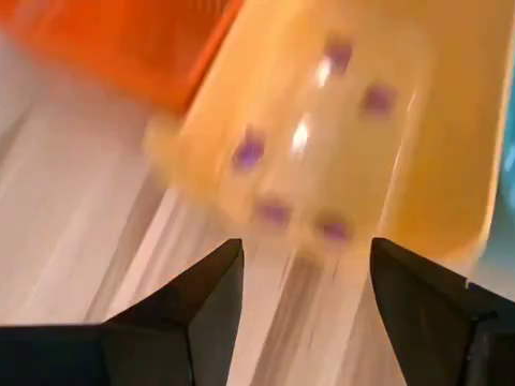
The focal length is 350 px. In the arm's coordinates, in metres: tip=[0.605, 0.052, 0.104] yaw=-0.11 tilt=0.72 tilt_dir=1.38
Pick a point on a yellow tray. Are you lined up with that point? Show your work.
Yellow tray: at (457, 35)
Spot straight below the gripper: (285, 284)
Gap right in the image ≈ 0.106 m
Gap up in the image ≈ 0.152 m
Image right, in the arm's axes = (cos(yaw), sin(yaw)) = (cos(-0.11), sin(-0.11)) = (0.994, -0.110)
Image up, in the arm's axes = (-sin(yaw), cos(yaw)) = (0.110, 0.994)
Move = gap right × image right + gap up × image up = 0.106 × (0.994, -0.110) + 0.152 × (0.110, 0.994) = (0.122, 0.139) m
New position = tip + move = (0.605, 0.052) + (0.122, 0.139) = (0.727, 0.191) m
Distance to move = √(0.122² + 0.139²) = 0.185 m
Lined up (within 0.02 m)? 0.185 ≥ 0.02, so no
